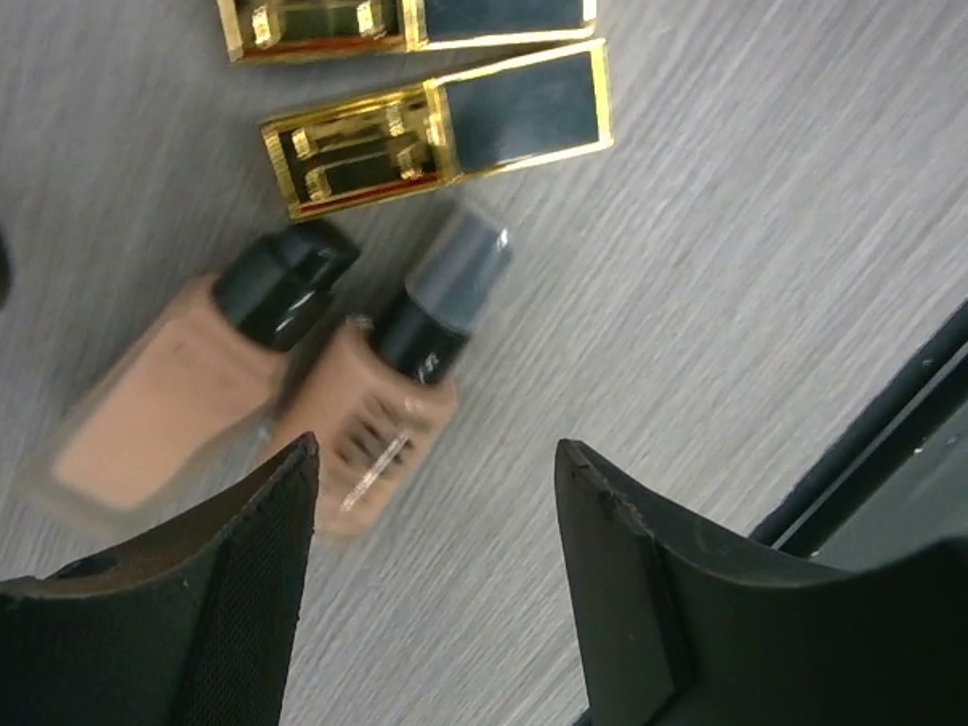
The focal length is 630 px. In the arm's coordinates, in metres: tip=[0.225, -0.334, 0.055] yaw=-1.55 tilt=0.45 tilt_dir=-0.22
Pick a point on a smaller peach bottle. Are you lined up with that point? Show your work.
Smaller peach bottle: at (374, 411)
Where the gripper would land: (438, 424)
Gap right in the picture ≈ -0.015 m
Gap up in the picture ≈ 0.005 m
Picture right, in the arm's axes = (cos(yaw), sin(yaw)) = (cos(-1.55), sin(-1.55)) = (0.021, -1.000)
Picture up, in the arm's axes = (-sin(yaw), cos(yaw)) = (1.000, 0.021)
Move = gap right × picture right + gap up × picture up = -0.015 × (0.021, -1.000) + 0.005 × (1.000, 0.021) = (0.005, 0.015) m
Target = tip + move = (0.225, -0.334) + (0.005, 0.015) = (0.230, -0.319) m
Distance to move = √(0.005² + 0.015²) = 0.016 m
Lined up (within 0.02 m)? 0.016 < 0.02, so yes
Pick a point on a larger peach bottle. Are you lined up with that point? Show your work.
Larger peach bottle: at (167, 412)
Where the gripper would land: (438, 424)
Gap right in the picture ≈ -0.064 m
Gap up in the picture ≈ 0.007 m
Picture right, in the arm's axes = (cos(yaw), sin(yaw)) = (cos(-1.55), sin(-1.55)) = (0.021, -1.000)
Picture up, in the arm's axes = (-sin(yaw), cos(yaw)) = (1.000, 0.021)
Move = gap right × picture right + gap up × picture up = -0.064 × (0.021, -1.000) + 0.007 × (1.000, 0.021) = (0.006, 0.064) m
Target = tip + move = (0.225, -0.334) + (0.006, 0.064) = (0.231, -0.270) m
Distance to move = √(0.006² + 0.064²) = 0.064 m
Lined up (within 0.02 m)? 0.064 ≥ 0.02, so no
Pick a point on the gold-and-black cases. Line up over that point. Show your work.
Gold-and-black cases: at (431, 141)
Where the gripper would land: (438, 424)
Gap right in the picture ≈ 0.000 m
Gap up in the picture ≈ 0.066 m
Picture right, in the arm's axes = (cos(yaw), sin(yaw)) = (cos(-1.55), sin(-1.55)) = (0.021, -1.000)
Picture up, in the arm's axes = (-sin(yaw), cos(yaw)) = (1.000, 0.021)
Move = gap right × picture right + gap up × picture up = 0.000 × (0.021, -1.000) + 0.066 × (1.000, 0.021) = (0.066, 0.001) m
Target = tip + move = (0.225, -0.334) + (0.066, 0.001) = (0.291, -0.333) m
Distance to move = √(0.066² + 0.001²) = 0.066 m
Lined up before the move (within 0.02 m)? 0.066 ≥ 0.02, so no
